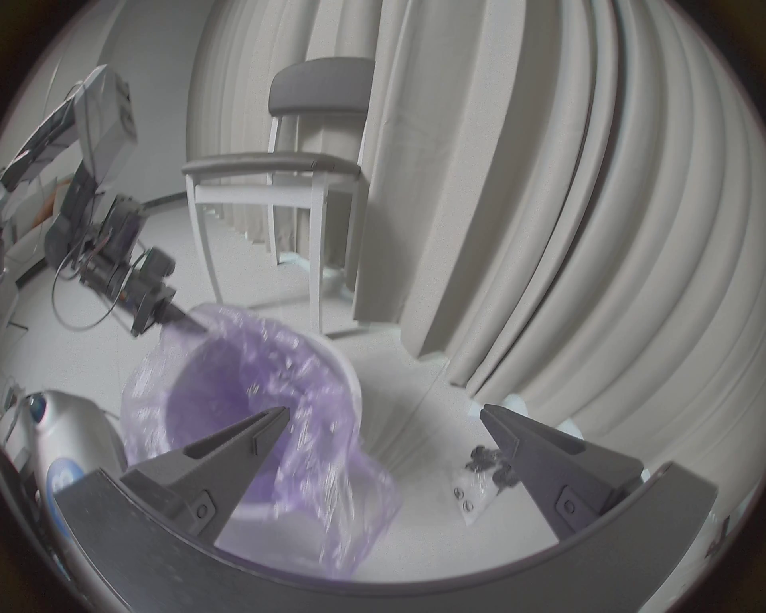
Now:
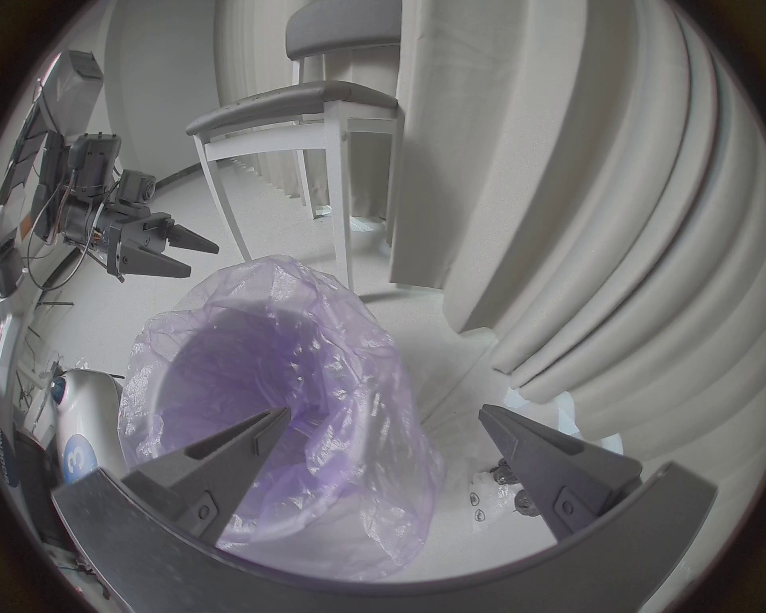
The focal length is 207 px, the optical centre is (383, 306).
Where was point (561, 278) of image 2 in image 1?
[489, 301]
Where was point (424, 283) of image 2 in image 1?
[382, 319]
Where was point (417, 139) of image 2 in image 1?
[378, 203]
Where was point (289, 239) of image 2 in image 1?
[256, 283]
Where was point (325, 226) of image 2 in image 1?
[288, 271]
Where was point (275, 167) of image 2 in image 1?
[241, 213]
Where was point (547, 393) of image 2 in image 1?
[497, 396]
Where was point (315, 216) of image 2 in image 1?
[278, 262]
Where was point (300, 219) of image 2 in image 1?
[265, 264]
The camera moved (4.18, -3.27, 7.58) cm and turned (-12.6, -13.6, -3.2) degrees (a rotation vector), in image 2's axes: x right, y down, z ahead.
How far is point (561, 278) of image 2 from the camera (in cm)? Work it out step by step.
Match in image 1: (489, 301)
Lens distortion: too large to triangulate
Depth ≈ 23.5 cm
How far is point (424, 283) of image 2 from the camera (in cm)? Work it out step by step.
Match in image 1: (382, 319)
Lens distortion: small
Corrected for the turn = (382, 319) rotated by (12.6, 13.6, 3.2) degrees = (433, 274)
Parallax in x = 433 − 424 = 9 px, too small to triangulate
Depth ≈ 53.5 cm
